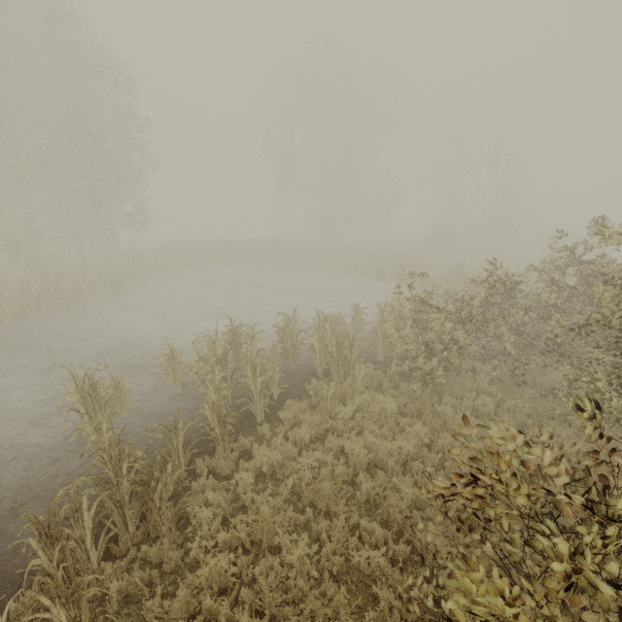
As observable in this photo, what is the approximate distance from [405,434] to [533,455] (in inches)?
162

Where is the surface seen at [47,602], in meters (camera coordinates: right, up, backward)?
(-2.81, -3.10, -3.31)

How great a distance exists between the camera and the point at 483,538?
10.8 feet

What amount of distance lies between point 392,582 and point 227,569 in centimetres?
225

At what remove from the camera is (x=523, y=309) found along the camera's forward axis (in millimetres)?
8953

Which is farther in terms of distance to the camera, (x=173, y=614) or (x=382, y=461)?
(x=382, y=461)

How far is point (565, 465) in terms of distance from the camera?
3416 millimetres

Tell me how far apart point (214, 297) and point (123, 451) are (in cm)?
1304

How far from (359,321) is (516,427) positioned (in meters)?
6.16

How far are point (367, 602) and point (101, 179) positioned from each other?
20.0 meters

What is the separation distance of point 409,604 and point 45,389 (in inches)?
419

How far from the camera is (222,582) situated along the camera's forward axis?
447cm

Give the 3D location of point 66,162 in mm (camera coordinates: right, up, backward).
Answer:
(-12059, 7312, -15344)

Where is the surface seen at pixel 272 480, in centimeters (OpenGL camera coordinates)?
(-77, -338, -621)

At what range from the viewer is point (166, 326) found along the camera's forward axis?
13.8m

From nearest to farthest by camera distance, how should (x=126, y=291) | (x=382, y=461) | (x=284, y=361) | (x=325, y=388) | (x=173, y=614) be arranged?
1. (x=173, y=614)
2. (x=382, y=461)
3. (x=325, y=388)
4. (x=284, y=361)
5. (x=126, y=291)

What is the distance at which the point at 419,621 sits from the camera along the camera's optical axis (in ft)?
13.6

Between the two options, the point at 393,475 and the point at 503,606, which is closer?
the point at 503,606

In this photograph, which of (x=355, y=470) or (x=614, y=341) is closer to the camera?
(x=614, y=341)

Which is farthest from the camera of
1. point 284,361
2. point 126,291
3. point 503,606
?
point 126,291

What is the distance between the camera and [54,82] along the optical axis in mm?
17906

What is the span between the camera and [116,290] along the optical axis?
17672mm

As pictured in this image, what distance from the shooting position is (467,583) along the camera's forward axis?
273 cm
